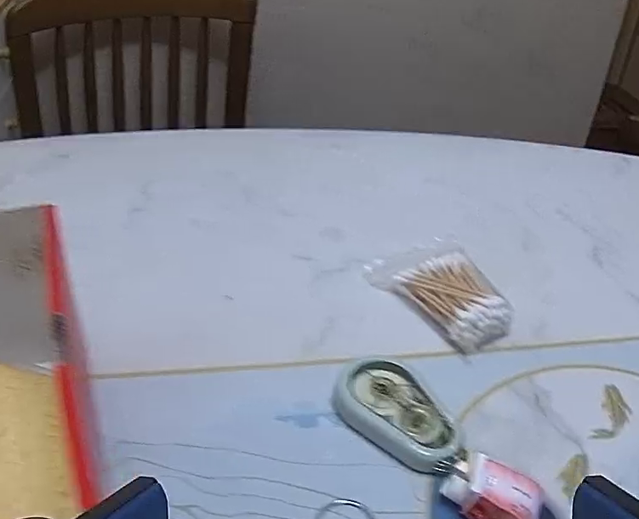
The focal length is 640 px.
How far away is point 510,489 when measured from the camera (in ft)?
0.93

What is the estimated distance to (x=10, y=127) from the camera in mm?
1025

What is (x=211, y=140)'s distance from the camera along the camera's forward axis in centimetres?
59.1

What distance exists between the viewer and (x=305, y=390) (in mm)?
362

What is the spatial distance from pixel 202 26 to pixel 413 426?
960 mm

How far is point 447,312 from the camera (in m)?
0.40

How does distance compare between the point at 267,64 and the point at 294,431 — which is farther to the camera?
the point at 267,64

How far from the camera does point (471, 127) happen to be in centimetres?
140.0

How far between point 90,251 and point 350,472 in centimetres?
25.5

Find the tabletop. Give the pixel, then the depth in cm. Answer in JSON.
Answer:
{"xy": [293, 215], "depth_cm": 50.1}

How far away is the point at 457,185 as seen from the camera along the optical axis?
0.56 meters

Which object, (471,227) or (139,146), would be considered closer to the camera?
(471,227)

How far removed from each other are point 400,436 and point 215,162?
326 millimetres

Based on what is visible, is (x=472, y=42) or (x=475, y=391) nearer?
(x=475, y=391)

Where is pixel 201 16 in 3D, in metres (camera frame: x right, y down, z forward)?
(-0.212, -0.431, 1.061)

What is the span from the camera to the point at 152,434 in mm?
327

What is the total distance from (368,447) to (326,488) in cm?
3.6

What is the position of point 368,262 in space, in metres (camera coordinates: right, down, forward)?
(0.036, 0.002, 0.463)

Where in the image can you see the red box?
[72, 360]
